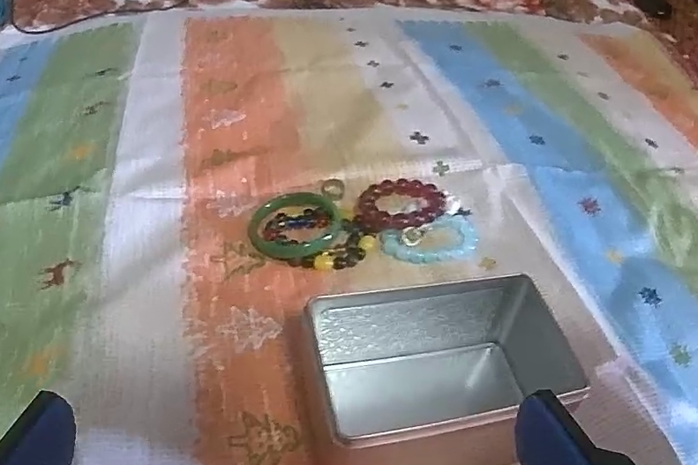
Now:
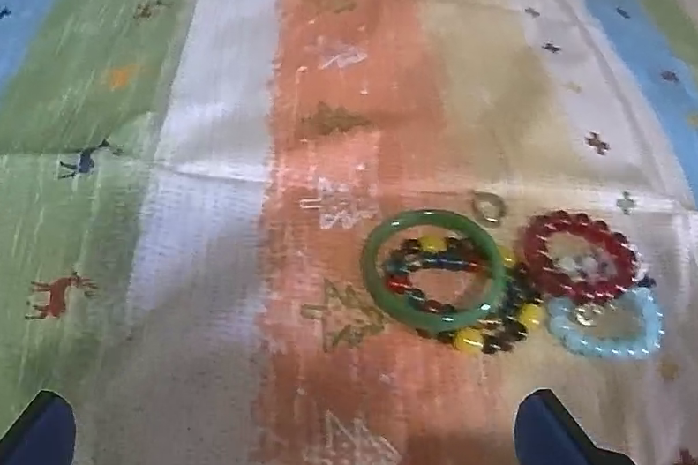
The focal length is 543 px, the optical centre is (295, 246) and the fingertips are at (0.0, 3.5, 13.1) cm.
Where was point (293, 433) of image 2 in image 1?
[210, 319]
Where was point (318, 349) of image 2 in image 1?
[223, 277]
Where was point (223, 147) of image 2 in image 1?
[153, 181]
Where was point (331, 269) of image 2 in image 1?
[228, 236]
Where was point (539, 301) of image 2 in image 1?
[373, 234]
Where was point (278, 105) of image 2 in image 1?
[187, 154]
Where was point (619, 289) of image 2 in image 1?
[431, 216]
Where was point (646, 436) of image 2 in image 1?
[470, 304]
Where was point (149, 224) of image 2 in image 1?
[111, 227]
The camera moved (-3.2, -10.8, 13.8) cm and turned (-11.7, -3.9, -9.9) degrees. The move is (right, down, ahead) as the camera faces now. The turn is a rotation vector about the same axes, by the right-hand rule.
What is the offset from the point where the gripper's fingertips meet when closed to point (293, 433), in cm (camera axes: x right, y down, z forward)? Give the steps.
In image 1: (210, 319)
Lens distortion: small
With the camera's turn undone = (210, 319) rotated by (11.7, 3.9, 9.9) degrees = (246, 196)
Parallax in y = 196 - 433 = -237 px
Pixels from centre = 196 - 246 = -50 px
Depth = (focal length * move down - pixels from centre * move ahead) / parallax = (543 * (-10.8) - (-50) * 13.8) / (-237) = (-5864.4 - (-690)) / (-237) = -5174.4 / (-237) = 21.8 cm
Right of the camera ~ -0.1 cm
Down from the camera ~ 7.8 cm
Offset = (right, down, depth) - fingertips = (-0.1, 7.8, 21.8) - (0.0, 3.5, 13.1) = (-0.1, 4.3, 8.7) cm
Would the fingertips close on that exact spot? no
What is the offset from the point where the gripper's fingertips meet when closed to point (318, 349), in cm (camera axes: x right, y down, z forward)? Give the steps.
In image 1: (223, 277)
Lens distortion: small
With the camera's turn undone = (223, 277) rotated by (11.7, 3.9, 9.9) degrees = (265, 156)
Parallax in y = 156 - 349 = -193 px
Pixels from centre = 156 - 246 = -90 px
Depth = (focal length * move down - pixels from centre * move ahead) / parallax = (543 * (-10.8) - (-90) * 13.8) / (-193) = (-5864.4 - (-1242)) / (-193) = -4622.4 / (-193) = 24.0 cm
Right of the camera = (x - centre x) * depth / focal length = (318 - 295) * 24.0 / 543 = 1.0 cm
Down from the camera = (y - centre y) * depth / focal length = (349 - 246) * 24.0 / 543 = 4.6 cm
Offset = (right, down, depth) - fingertips = (1.0, 4.6, 24.0) - (0.0, 3.5, 13.1) = (1.0, 1.1, 10.9) cm
Would the fingertips close on that exact spot? no
